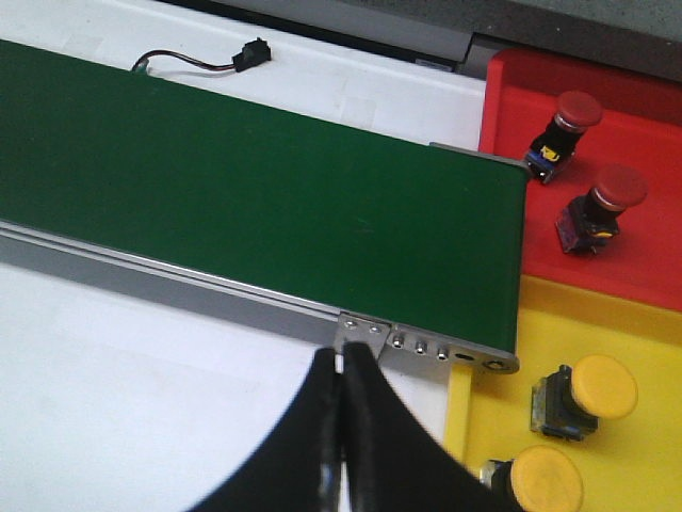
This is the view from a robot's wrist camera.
[request] The yellow button located at 602,384 on the left side of the tool? (Y/N)
[reply] N
[request] lateral/vertical alignment correction for the yellow tray located at 629,463
I need it in cm.
[reply] 19.3 to the right, then 19.4 down
[request] Moving forward 40 cm along where it's aimed, does the hand stay short of the yellow tray located at 629,463? (Y/N)
[reply] N
[request] Along the approach axis only, how far from the fingertips to the yellow button located at 602,384? I need it in cm. Just the number.
[reply] 16.1
